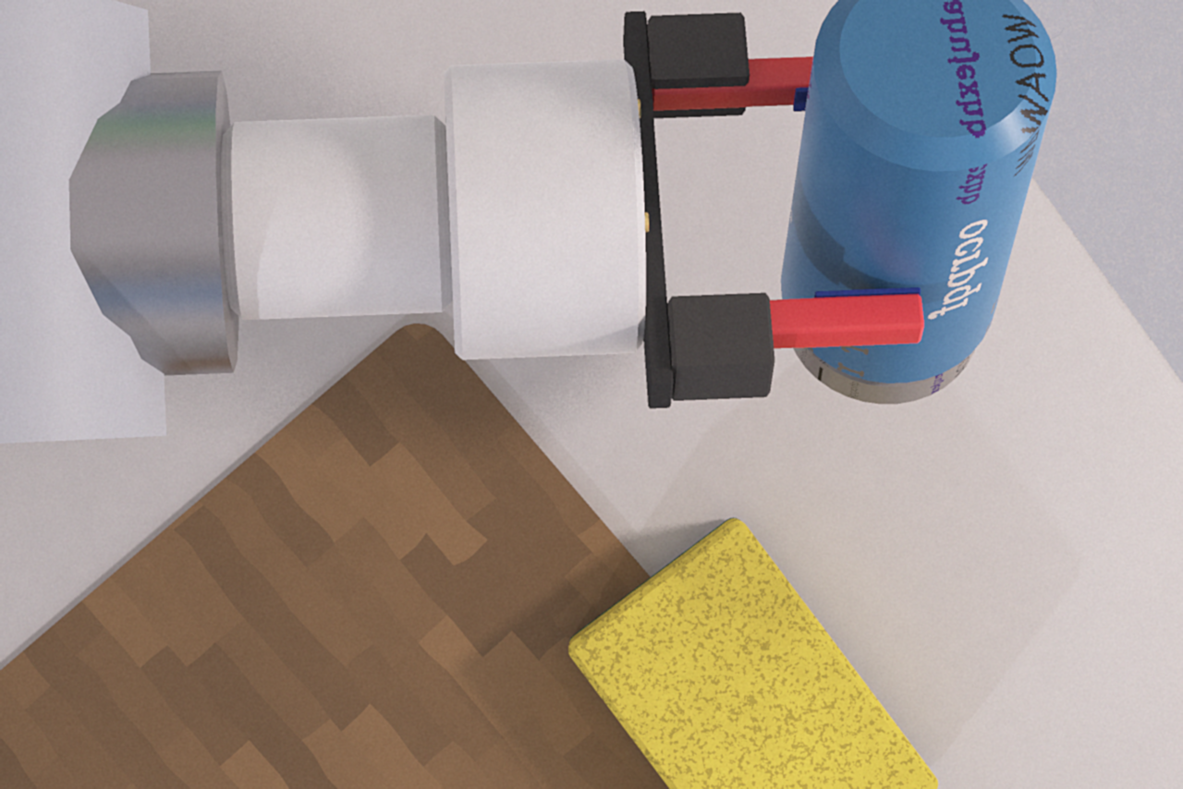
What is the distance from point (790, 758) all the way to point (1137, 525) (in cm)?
13.5

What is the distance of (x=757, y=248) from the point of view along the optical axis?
104.6 centimetres

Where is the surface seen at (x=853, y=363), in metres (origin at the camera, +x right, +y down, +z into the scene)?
(0.072, -0.008, 0.915)

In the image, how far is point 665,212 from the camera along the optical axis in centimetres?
104.7

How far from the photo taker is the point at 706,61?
0.894m

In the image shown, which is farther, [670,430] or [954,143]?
[670,430]

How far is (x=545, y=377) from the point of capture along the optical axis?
104.6 centimetres

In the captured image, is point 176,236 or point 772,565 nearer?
point 176,236

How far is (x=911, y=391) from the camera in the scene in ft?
3.059

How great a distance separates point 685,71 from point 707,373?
0.088 meters

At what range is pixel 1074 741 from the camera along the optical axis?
3.431ft

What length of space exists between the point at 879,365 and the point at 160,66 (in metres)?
0.269

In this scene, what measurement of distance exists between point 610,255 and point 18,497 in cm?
27.7

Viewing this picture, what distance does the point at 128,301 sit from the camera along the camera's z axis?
0.847 m

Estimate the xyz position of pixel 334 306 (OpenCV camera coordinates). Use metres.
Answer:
(-0.067, -0.023, 0.872)

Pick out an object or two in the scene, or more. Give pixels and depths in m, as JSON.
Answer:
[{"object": "jar", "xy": [916, 176], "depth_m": 0.820}]

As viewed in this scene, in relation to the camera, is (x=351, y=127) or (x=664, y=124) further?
(x=664, y=124)

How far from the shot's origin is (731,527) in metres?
1.012
